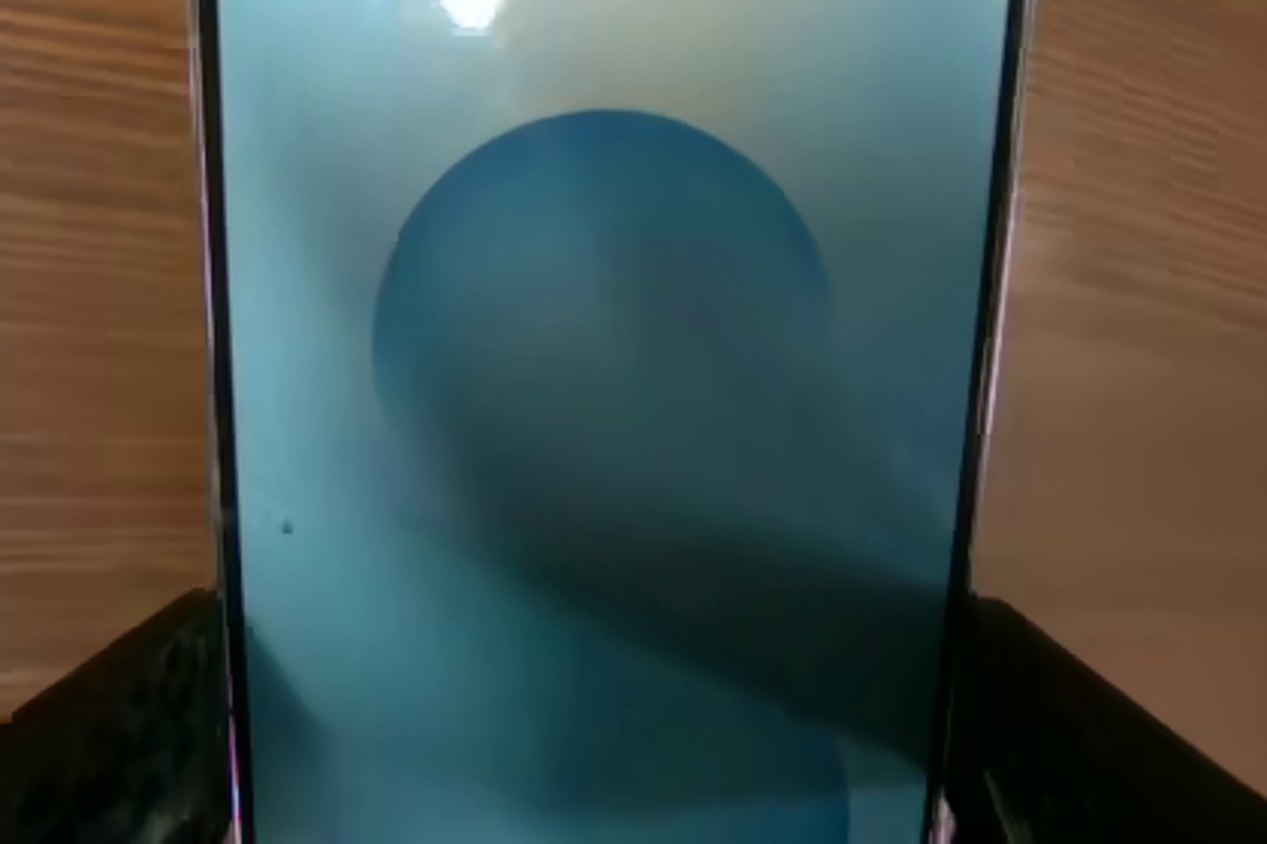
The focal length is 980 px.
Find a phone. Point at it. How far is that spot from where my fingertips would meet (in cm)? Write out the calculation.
Where the fingertips would meet: at (583, 650), depth ~ 9.5 cm
Phone: at (613, 13), depth ~ 7.7 cm
Forward = object depth - fingertip depth = 7.7 - 9.5 = -1.8 cm
Right of the fingertips ~ 0.3 cm
Down from the fingertips ~ -5.7 cm
Straight-line distance = sqrt(forward**2 + right**2 + down**2) = sqrt((-1.8)**2 + 0.3**2 + (-5.7)**2) = 6.0 cm
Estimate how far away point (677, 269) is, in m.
0.081
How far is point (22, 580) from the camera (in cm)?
13.2
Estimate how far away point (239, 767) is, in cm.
8.7
